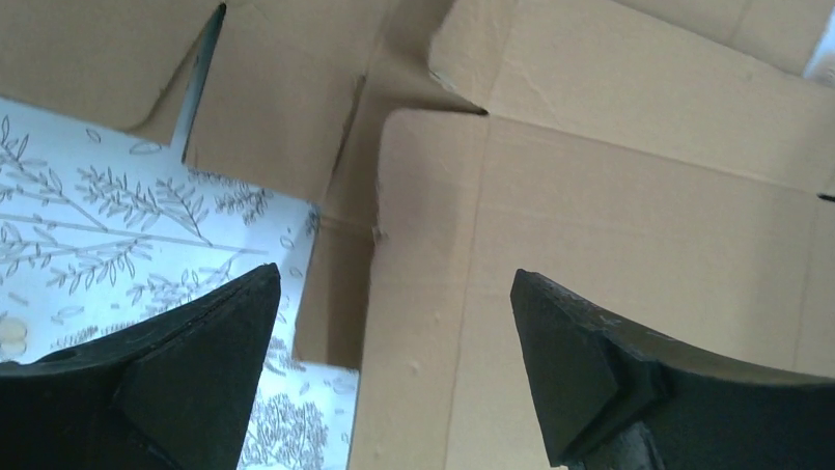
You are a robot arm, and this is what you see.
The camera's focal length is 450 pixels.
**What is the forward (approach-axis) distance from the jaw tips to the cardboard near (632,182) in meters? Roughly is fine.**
0.09 metres

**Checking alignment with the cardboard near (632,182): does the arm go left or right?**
Right

